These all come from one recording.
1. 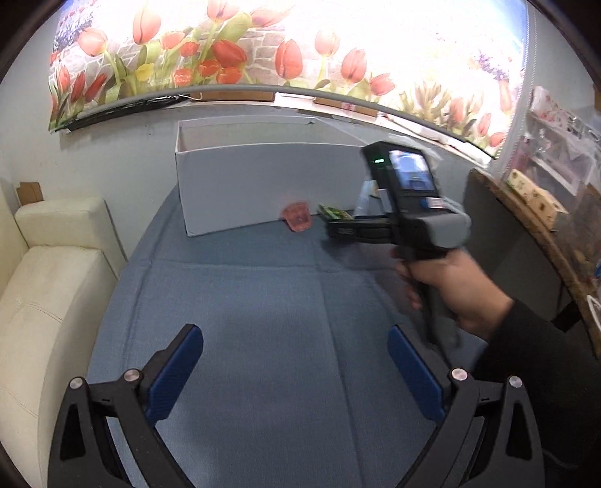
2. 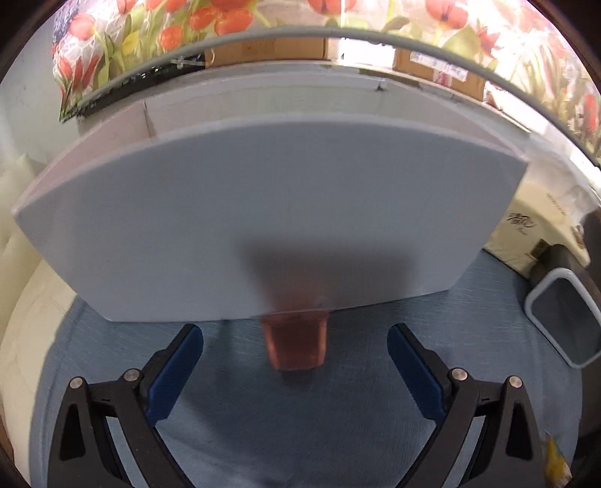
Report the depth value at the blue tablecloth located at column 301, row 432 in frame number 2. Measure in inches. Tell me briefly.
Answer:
Roughly 3.9in from the viewpoint.
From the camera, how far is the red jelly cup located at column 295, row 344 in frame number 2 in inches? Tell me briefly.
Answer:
About 4.6in from the camera.
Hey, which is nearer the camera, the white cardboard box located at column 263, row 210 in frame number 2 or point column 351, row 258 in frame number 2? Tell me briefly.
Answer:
The white cardboard box located at column 263, row 210 in frame number 2 is nearer.
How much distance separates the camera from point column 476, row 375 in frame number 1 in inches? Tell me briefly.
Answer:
About 7.5in.
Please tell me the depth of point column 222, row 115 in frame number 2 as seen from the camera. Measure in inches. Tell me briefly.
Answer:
About 8.2in from the camera.
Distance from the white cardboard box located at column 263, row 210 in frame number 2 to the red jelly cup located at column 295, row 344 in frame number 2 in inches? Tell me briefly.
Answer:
The distance is about 2.9in.
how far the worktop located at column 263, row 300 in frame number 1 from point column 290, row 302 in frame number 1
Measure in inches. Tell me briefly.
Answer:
Around 1.1in, point to point.
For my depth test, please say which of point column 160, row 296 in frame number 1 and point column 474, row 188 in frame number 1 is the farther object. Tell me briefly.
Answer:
I'd go with point column 474, row 188 in frame number 1.
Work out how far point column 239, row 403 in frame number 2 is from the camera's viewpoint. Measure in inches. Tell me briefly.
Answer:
Looks like 4.3in.
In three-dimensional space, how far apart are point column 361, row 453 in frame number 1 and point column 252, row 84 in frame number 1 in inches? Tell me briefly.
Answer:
23.9in or so.
